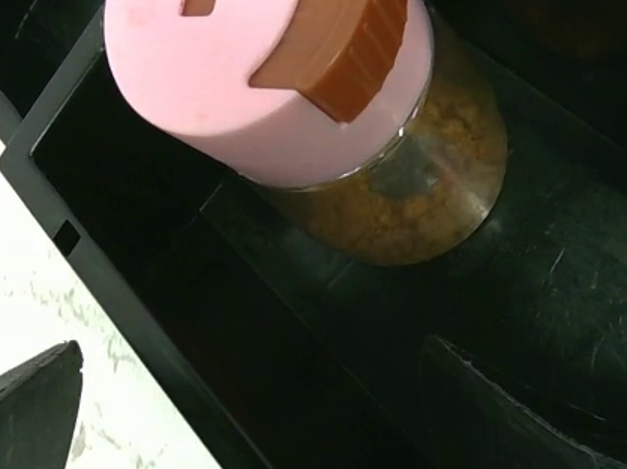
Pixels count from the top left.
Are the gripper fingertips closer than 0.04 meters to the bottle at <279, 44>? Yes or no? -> no
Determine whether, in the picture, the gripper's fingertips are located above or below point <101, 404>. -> above
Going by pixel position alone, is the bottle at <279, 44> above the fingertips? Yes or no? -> yes
